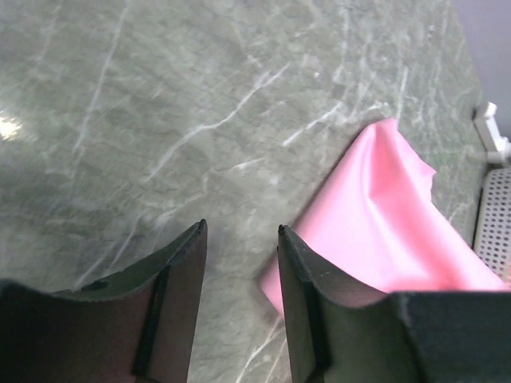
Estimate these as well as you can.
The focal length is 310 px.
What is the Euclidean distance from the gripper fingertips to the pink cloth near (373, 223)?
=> roughly 0.180 m
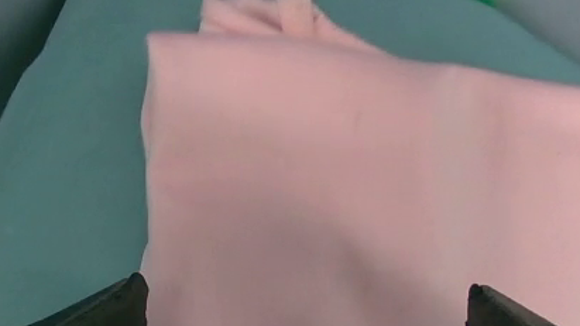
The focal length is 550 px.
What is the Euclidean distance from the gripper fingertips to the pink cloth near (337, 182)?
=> roughly 0.071 m
